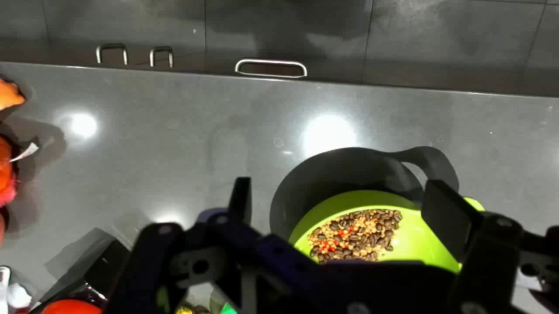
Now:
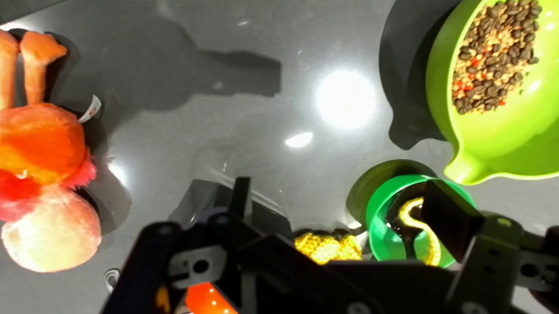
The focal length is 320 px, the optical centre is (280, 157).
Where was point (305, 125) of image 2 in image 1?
hidden
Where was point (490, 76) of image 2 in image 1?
[350, 248]
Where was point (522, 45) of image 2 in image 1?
[382, 235]
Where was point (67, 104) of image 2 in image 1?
[11, 135]
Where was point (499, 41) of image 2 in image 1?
[365, 226]
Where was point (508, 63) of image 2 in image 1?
[368, 243]
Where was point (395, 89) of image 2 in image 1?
[280, 224]
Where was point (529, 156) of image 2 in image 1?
out of view
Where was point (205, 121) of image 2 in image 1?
[120, 189]
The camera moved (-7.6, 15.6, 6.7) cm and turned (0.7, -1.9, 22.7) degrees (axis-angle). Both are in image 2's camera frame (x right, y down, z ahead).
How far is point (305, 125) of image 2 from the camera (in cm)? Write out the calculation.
Same point in image 1: hidden, so can't triangulate
Depth ≈ 35.1 cm
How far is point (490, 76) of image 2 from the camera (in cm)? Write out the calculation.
Same point in image 1: (350, 248)
Lens distortion: small
With the camera's turn undone = (350, 248) rotated by (-0.7, 1.9, -22.7) degrees = (392, 216)
Shift in y = 216 - 76 = 140 px
Pixels from centre = 216 - 157 = 59 px
Depth = (focal length · move down - pixels from centre · move ahead) / shift = (320 · 15.6 - 59 · 6.7) / 140 = (4992 - 395.3) / 140 = 4596.7 / 140 = 32.8 cm
